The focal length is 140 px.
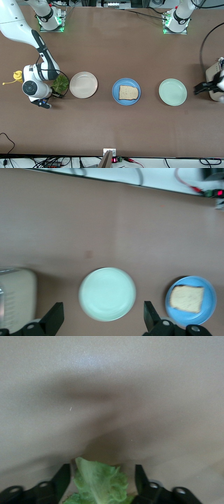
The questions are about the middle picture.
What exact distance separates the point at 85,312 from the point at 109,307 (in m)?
0.095

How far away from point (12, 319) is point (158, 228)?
0.558m

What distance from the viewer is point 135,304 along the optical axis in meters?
0.533

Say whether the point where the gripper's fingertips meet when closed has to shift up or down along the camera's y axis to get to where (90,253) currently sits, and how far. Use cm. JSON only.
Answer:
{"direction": "up", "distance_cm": 6.2}

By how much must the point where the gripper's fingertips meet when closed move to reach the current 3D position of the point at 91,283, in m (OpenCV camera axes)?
(-0.069, 0.049, 0.343)

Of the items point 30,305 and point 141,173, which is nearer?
point 30,305

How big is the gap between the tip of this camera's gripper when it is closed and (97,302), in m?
0.376

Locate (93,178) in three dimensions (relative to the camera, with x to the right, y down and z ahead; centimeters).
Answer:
(-7.6, -28.8, 51.6)

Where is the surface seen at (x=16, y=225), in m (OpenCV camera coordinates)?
(-0.359, -0.102, 0.497)

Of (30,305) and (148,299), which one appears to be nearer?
(30,305)

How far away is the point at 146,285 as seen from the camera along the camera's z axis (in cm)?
53.4

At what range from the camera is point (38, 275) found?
50.6 cm

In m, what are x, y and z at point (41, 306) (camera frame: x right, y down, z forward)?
(-0.272, 0.200, 0.508)

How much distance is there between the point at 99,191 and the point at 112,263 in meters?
0.284

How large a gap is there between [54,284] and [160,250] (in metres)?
0.432

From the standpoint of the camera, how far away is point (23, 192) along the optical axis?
49.7cm

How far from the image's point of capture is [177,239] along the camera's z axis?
21.32 inches

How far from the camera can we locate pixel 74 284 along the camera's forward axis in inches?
20.31

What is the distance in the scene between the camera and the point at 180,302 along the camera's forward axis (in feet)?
1.721

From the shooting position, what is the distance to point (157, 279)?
53.7 cm

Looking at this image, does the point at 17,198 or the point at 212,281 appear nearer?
the point at 17,198

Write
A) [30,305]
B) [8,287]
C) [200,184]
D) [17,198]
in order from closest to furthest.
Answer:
1. [8,287]
2. [30,305]
3. [17,198]
4. [200,184]

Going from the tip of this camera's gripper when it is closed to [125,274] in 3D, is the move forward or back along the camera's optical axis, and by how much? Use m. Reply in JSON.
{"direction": "forward", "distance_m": 0.347}

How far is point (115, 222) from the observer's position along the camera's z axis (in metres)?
0.523

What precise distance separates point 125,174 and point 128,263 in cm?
34.3

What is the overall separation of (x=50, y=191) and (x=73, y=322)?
50.4 centimetres

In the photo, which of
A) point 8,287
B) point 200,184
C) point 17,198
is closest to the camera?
point 8,287
